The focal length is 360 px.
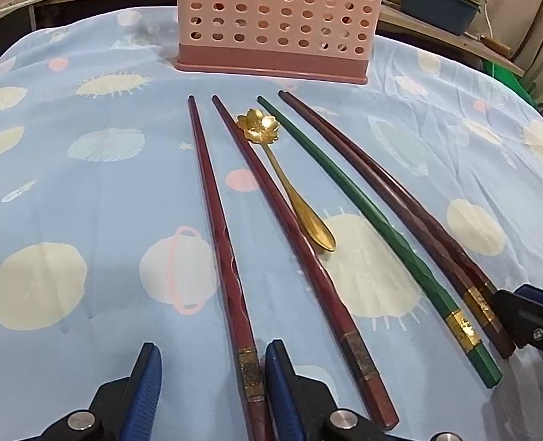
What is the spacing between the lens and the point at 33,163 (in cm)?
17.8

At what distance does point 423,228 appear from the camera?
7.39 inches

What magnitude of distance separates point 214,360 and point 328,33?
29.2 cm

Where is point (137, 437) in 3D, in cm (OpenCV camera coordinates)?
(-3.1, 5.2, 7.1)

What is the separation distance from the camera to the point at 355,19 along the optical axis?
28.9 cm

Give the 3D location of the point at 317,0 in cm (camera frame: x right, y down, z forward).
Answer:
(4.7, -19.0, 27.0)

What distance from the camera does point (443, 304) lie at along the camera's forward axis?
0.492 feet

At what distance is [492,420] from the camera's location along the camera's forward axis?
11.5 cm

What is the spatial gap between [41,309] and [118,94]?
18.9 cm

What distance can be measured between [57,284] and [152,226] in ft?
0.168

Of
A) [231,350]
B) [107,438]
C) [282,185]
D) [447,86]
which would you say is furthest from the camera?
[447,86]

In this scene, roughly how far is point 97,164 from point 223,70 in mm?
166

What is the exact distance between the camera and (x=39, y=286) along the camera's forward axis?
0.410 feet

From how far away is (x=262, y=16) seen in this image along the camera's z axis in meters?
0.276

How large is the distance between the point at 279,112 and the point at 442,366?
0.196 meters

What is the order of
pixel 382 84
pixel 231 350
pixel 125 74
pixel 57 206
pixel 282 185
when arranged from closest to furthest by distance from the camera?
pixel 231 350, pixel 57 206, pixel 282 185, pixel 125 74, pixel 382 84

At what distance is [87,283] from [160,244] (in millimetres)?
37

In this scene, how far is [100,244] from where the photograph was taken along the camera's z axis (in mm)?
146

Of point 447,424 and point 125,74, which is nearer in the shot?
point 447,424

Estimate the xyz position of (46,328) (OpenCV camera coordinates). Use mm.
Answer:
(-85, 40, 113)

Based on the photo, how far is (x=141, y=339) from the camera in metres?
0.119

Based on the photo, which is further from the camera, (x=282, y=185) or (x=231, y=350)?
(x=282, y=185)

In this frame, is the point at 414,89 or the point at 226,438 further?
the point at 414,89
